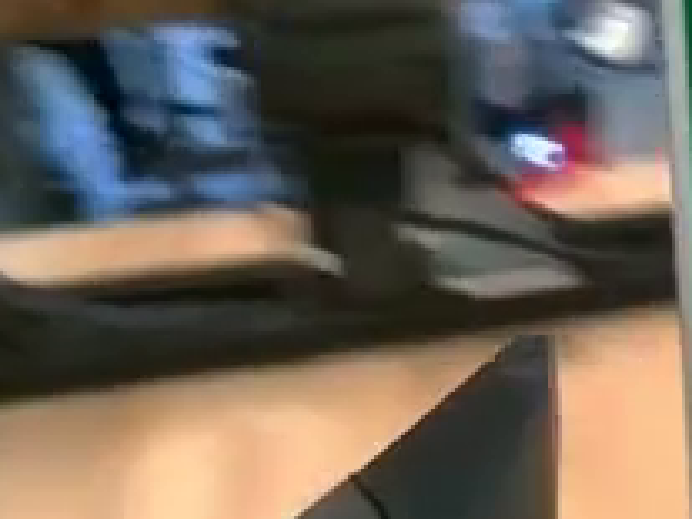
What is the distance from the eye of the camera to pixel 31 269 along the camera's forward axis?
1.987ft

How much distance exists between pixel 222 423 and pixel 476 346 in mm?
107

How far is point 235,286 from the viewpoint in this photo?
51.6cm

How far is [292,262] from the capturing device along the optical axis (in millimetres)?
532

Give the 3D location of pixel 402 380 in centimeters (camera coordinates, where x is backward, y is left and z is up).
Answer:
(-45.9, -2.5, -4.9)

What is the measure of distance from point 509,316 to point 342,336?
0.072 meters

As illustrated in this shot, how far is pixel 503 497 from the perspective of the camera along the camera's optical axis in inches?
2.99

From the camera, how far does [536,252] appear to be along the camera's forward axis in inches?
19.18

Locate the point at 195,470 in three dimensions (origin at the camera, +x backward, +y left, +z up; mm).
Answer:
(-424, 51, -76)

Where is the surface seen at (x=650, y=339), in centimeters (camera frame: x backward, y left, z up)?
(-45.4, -12.9, -3.5)

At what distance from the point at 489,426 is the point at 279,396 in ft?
1.249

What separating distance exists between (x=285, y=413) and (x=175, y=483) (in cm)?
5.1

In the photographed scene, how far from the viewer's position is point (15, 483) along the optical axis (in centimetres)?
43.6

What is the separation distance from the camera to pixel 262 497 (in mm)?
401

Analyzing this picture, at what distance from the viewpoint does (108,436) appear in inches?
17.97

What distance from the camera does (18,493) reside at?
43.1 cm
